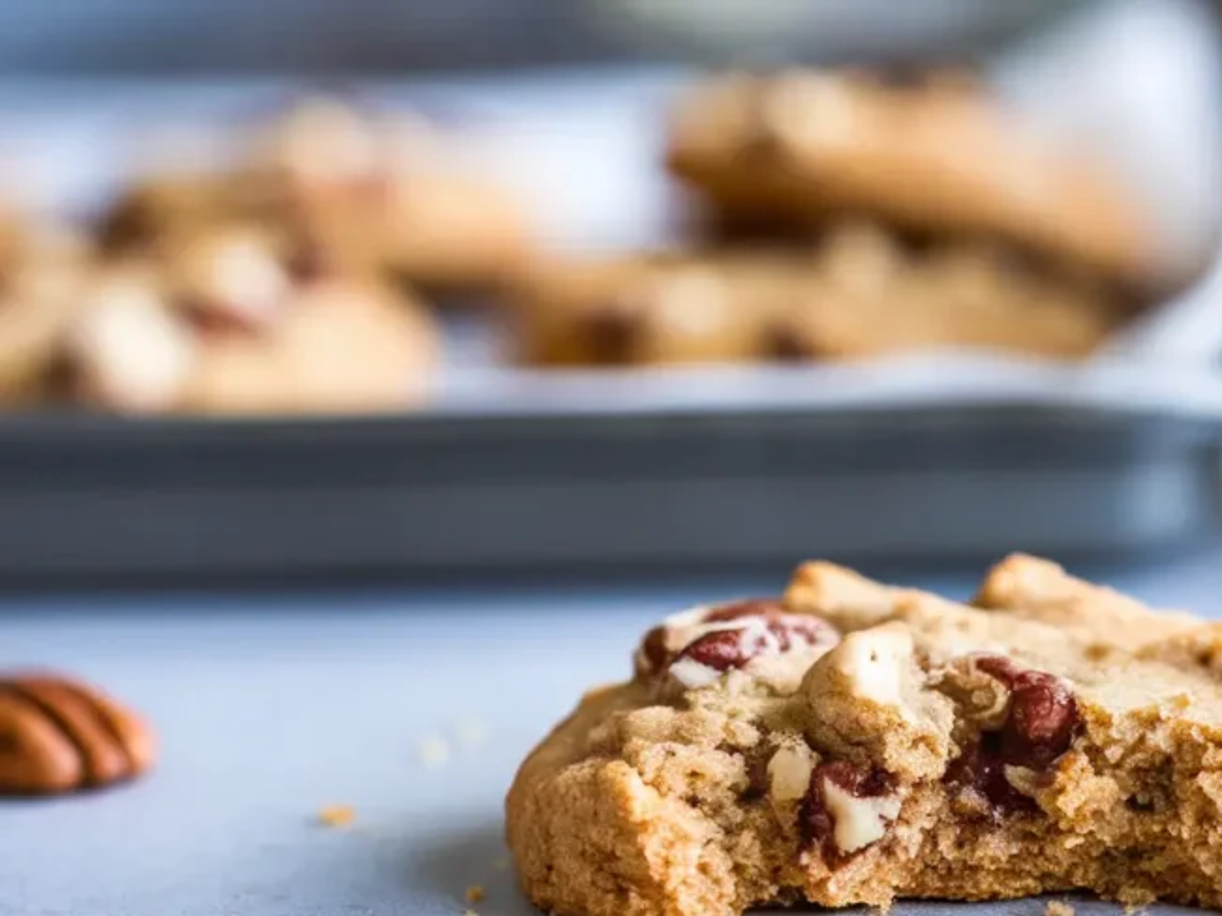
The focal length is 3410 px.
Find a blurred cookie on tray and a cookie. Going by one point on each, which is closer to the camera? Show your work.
Blurred cookie on tray: pixel (808, 305), depth ≈ 43.0 cm
Cookie: pixel (969, 763), depth ≈ 27.1 cm
Comparison: 27.1 < 43.0
Closer: cookie
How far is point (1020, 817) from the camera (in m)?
0.270
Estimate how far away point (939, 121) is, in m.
0.454
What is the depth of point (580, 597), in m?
0.381
